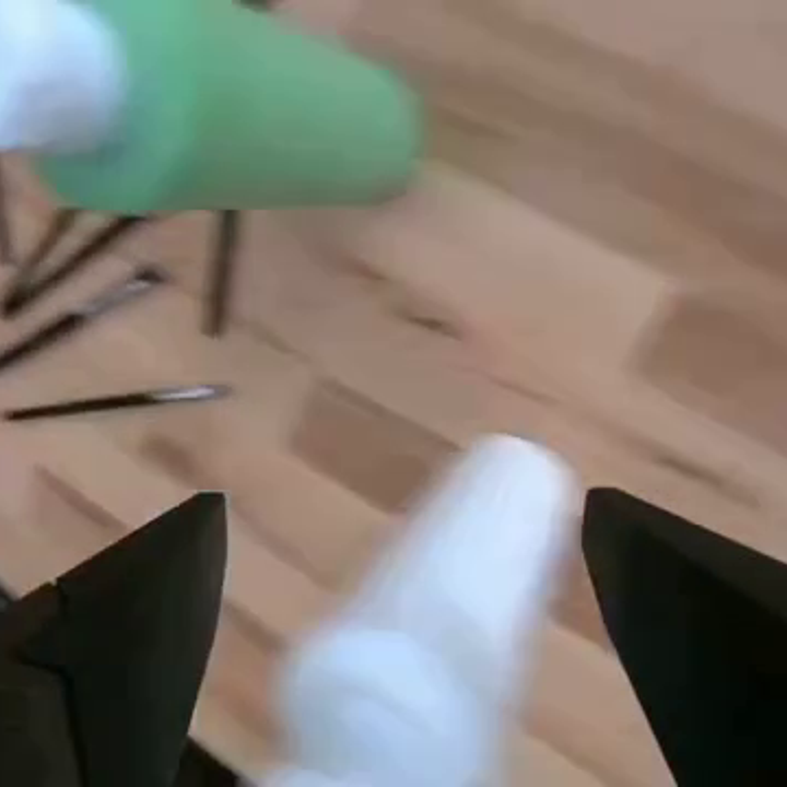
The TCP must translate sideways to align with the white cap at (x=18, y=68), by 0.06 metres to the left.
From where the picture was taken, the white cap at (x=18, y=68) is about 0.11 metres away.
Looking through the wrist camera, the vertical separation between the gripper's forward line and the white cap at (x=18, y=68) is 0.06 metres up.
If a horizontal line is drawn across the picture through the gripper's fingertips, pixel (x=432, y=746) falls below it.
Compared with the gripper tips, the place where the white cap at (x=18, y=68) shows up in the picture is higher.
